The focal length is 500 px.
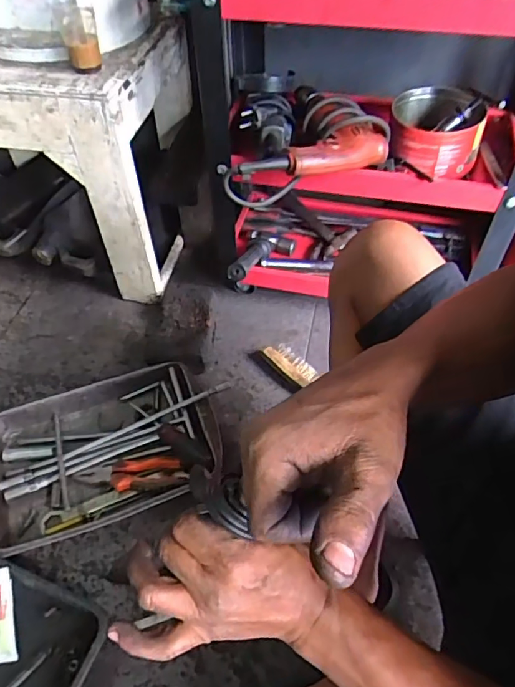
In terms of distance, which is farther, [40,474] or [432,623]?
[40,474]

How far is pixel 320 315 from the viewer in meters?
1.014

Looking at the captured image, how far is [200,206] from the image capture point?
41.64 inches

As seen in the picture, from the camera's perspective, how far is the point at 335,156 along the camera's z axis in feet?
2.312

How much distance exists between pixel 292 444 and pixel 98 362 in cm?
75.5

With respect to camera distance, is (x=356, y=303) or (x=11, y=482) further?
(x=11, y=482)

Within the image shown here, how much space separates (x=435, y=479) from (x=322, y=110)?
57.1cm

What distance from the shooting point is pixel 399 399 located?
0.922ft

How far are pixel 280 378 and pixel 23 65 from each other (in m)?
0.646

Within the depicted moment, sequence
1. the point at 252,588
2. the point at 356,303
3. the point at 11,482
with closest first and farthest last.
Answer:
1. the point at 252,588
2. the point at 356,303
3. the point at 11,482

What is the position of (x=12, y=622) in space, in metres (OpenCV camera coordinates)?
(-0.315, 0.359, 0.643)

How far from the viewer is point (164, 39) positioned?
2.882ft

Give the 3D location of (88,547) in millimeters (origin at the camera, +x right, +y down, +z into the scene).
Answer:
(-248, 298, 731)

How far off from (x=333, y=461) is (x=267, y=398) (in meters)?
0.639

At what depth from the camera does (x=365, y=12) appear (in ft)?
1.935

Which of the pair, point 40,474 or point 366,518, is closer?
point 366,518

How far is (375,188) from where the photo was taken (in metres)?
0.756

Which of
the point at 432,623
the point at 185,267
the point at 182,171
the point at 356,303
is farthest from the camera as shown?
the point at 185,267

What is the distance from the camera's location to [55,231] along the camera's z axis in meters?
1.057

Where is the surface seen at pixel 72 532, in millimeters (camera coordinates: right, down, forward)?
(-260, 266, 703)

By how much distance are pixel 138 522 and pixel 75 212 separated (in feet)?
2.217

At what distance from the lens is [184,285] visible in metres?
1.037

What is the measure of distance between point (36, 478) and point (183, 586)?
1.731 ft
